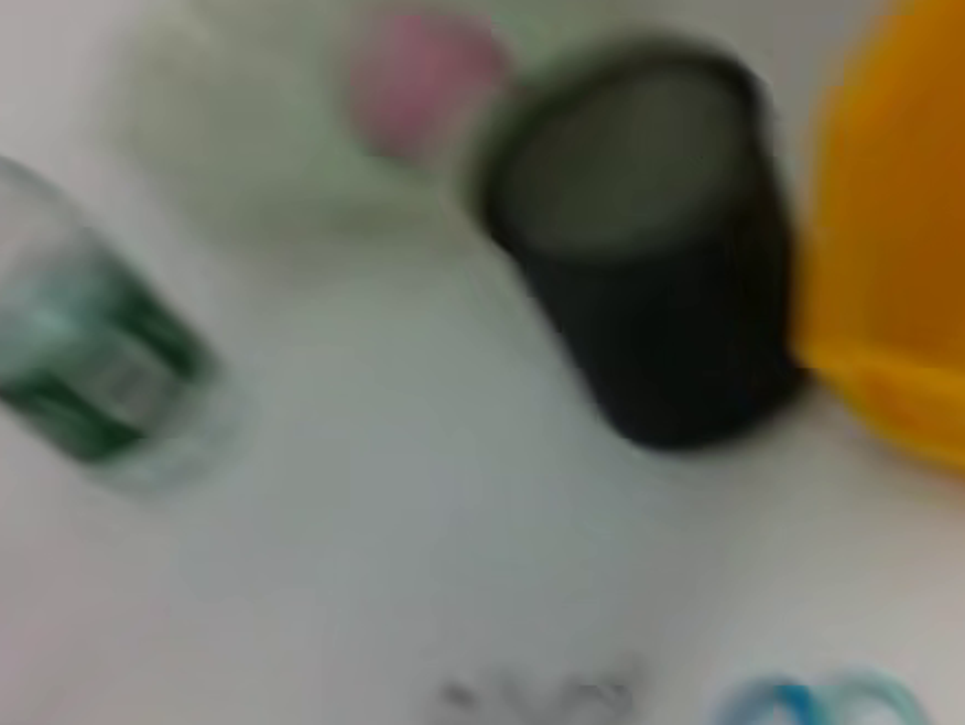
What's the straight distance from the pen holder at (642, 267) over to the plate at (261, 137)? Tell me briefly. approx 26.7 centimetres
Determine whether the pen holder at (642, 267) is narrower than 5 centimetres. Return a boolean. False
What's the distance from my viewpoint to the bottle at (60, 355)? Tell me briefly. Maybe 40.2 centimetres.
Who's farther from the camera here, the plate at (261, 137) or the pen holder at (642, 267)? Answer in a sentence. The plate is farther.
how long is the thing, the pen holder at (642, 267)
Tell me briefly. Probably 11.7 centimetres.
